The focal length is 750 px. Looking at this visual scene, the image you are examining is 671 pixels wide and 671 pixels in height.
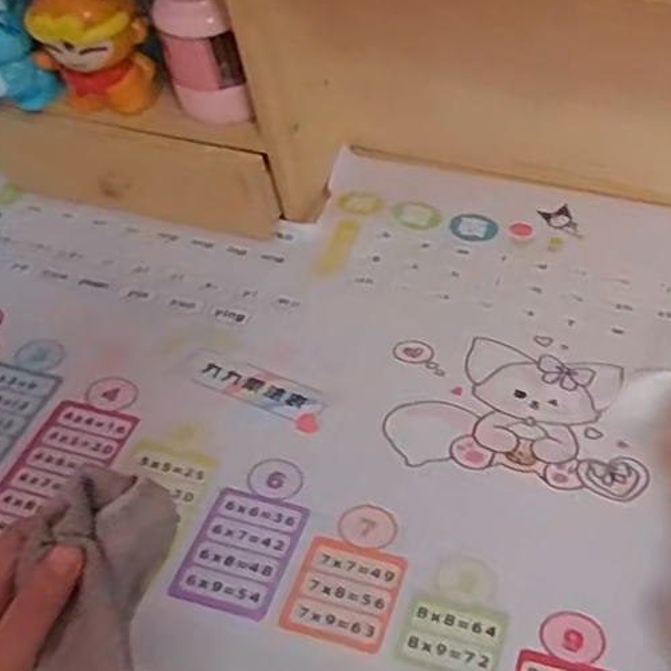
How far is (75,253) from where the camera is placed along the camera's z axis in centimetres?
70.0

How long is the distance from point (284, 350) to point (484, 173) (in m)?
0.26

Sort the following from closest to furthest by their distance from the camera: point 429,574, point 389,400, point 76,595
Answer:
point 76,595, point 429,574, point 389,400

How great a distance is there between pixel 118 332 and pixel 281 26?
26.7cm

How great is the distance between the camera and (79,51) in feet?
2.01

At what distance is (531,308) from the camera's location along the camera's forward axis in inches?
23.49

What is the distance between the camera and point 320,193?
0.70 metres

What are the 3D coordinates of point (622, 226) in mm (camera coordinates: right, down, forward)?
(259, -98, 637)

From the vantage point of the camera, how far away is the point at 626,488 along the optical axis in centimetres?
48.4

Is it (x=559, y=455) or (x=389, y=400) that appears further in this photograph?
(x=389, y=400)

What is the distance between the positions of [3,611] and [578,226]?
50.7 centimetres

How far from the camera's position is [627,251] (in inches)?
24.33

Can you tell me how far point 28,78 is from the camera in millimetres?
668

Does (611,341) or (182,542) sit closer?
(182,542)

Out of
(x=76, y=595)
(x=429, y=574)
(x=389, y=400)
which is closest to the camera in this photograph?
(x=76, y=595)

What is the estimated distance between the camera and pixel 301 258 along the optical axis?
0.67 m

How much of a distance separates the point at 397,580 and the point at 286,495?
0.325 feet

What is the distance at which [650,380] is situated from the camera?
0.53 metres

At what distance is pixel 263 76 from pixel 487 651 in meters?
0.44

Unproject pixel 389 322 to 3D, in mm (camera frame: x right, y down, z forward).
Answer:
(49, -10, 609)

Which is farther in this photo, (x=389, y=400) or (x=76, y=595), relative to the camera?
(x=389, y=400)

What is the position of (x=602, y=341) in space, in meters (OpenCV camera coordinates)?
(0.213, 0.005, 0.564)

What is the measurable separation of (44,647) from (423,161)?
50.0cm
